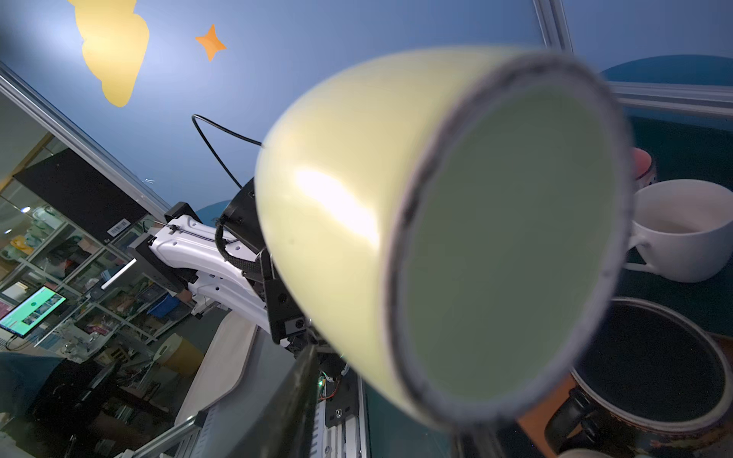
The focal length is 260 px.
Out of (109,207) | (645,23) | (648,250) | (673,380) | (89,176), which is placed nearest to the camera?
(673,380)

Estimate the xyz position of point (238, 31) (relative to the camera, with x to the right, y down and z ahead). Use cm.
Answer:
(-28.1, -35.5, 55.0)

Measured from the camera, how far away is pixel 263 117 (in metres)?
0.63

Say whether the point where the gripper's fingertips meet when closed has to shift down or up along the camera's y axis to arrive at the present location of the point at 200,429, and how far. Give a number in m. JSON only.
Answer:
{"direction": "down", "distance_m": 0.493}

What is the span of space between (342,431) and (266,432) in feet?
1.62

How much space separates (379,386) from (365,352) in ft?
0.05

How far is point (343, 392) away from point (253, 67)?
668 millimetres

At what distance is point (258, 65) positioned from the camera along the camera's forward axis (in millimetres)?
580

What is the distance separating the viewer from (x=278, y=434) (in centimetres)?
6.3

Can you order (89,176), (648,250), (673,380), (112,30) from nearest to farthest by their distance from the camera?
1. (673,380)
2. (648,250)
3. (112,30)
4. (89,176)

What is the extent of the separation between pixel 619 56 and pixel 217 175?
938 millimetres

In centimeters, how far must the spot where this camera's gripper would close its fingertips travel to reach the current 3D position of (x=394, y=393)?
3.4

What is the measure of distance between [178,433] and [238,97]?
83.8 centimetres

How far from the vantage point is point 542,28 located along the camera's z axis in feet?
1.96

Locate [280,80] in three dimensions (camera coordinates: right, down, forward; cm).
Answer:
(-20.5, -27.8, 59.7)

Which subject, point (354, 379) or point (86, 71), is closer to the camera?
point (354, 379)

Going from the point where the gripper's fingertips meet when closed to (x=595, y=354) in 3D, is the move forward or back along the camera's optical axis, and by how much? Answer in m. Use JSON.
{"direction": "forward", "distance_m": 0.141}

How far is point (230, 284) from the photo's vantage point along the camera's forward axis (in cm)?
38.3

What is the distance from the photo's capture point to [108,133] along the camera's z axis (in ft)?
2.01

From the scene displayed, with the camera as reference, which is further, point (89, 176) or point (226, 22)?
point (89, 176)

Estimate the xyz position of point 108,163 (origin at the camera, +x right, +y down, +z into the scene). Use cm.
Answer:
(-62.7, -10.2, 62.0)

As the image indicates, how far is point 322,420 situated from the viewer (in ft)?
1.58

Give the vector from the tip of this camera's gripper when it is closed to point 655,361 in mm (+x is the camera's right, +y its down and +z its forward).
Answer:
(236, 67, 117)

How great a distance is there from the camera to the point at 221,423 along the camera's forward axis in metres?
0.65

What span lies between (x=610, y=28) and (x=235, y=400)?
1156mm

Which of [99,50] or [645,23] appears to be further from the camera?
[99,50]

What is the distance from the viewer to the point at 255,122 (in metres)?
0.63
